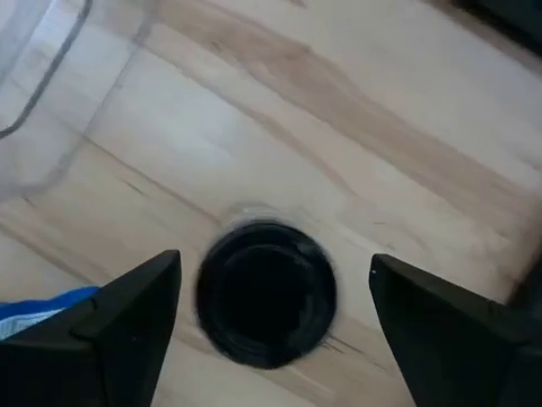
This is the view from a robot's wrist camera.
In the end effector's own frame, reaching the dark-lidded jar at (265, 295) takes a move of 4 mm to the left, 7 mm down and 5 mm back.
